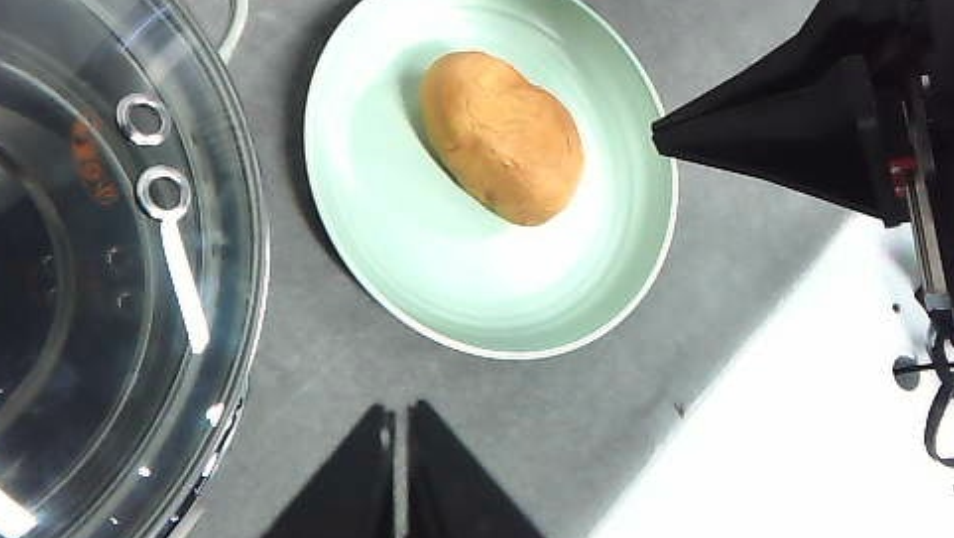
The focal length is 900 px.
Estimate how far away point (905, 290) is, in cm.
54.5
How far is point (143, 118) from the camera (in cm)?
26.6
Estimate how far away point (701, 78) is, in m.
0.538
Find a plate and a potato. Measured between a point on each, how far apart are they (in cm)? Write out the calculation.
Plate: pixel (490, 286), depth ≈ 45.2 cm
Potato: pixel (498, 132), depth ≈ 42.3 cm
Offset across the image ≈ 7.5 cm
Depth offset = 45.2 - 42.3 = 2.9 cm
Straight-line distance = sqrt(offset across the image^2 + depth offset^2) = sqrt(7.5^2 + 2.9^2) = 8.0 cm
